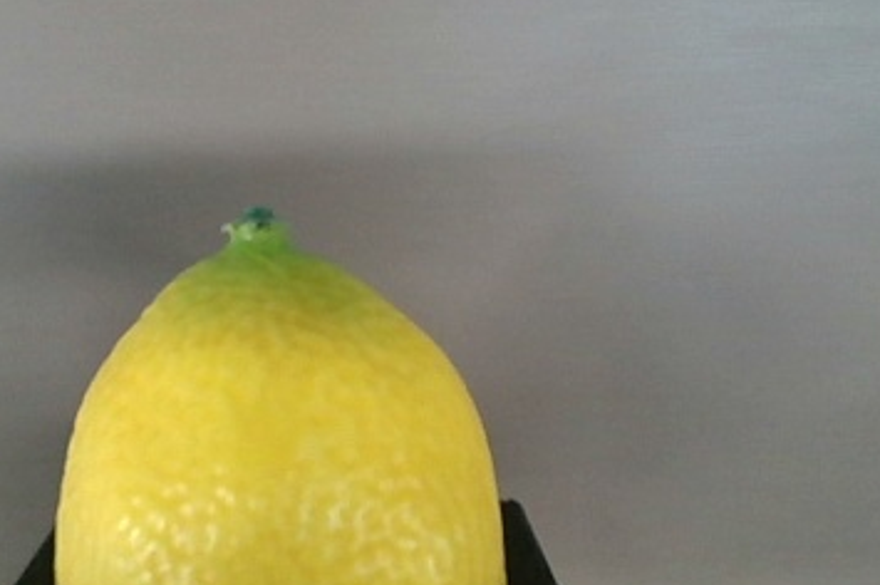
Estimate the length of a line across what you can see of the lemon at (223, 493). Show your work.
Physical span ≈ 5.5 cm
Edge pixels: (63, 493), (494, 493)
Apparent span = 494 - 63 = 431 px
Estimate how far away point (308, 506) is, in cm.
10.9
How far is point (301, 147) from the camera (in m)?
0.228
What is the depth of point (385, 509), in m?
0.112
